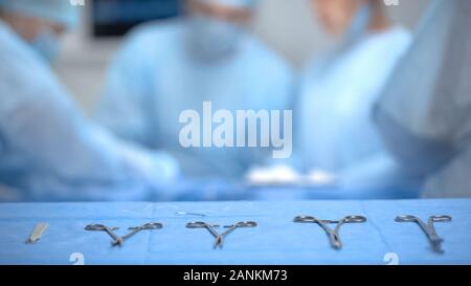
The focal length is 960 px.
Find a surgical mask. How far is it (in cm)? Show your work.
Location: (214, 37)
Opposite edges: (188, 31), (239, 42)
Size in pixels = √((239 − 188)² + (42 − 31)²) = 52 px
Real size ≈ 14.5 cm
Distance = focal length × real size / size in pixels = 960 × 14.5 / 52 = 267.7 cm
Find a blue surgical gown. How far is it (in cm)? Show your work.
Location: (185, 86)
Opposite edges: (106, 88), (288, 101)
Size in pixels = √((288 − 106)² + (101 − 88)²) = 182 px
Real size ≈ 51.0 cm
Distance = focal length × real size / size in pixels = 960 × 51.0 / 182 = 269.0 cm
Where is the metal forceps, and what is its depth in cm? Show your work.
Location: (328, 229)
Opposite edges: (294, 221), (364, 221)
Size in pixels = 364 − 294 = 70 px
Real size ≈ 11.3 cm
Distance = focal length × real size / size in pixels = 960 × 11.3 / 70 = 155.0 cm
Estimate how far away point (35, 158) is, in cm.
227.0
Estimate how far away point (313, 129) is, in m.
2.539
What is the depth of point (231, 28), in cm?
269.8
